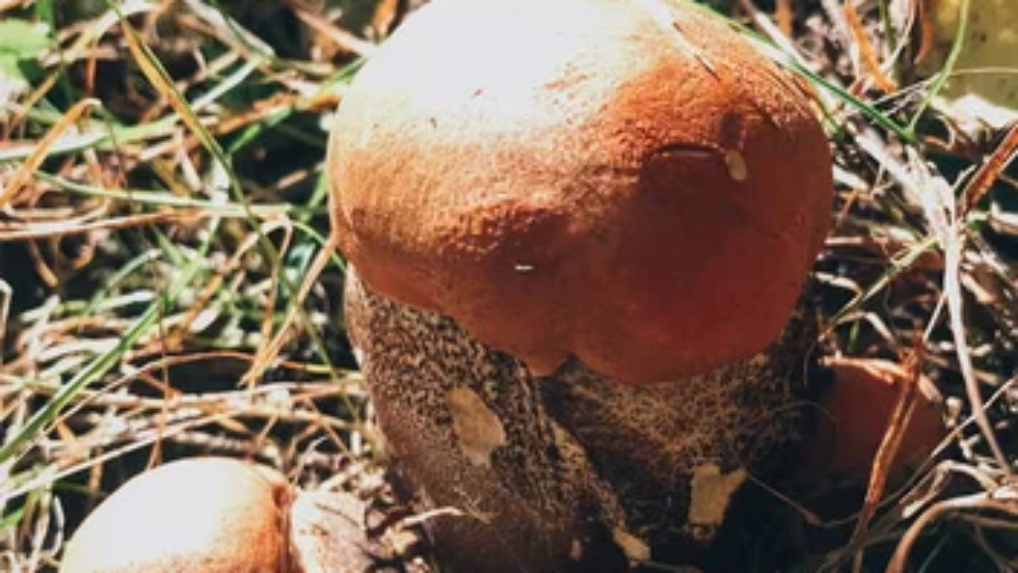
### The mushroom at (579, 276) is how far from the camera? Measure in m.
Its depth is about 0.325 meters.

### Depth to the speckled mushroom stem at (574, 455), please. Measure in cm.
I'd estimate 35.6 centimeters.

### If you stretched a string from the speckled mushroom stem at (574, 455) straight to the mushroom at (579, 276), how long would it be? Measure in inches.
1.6 inches

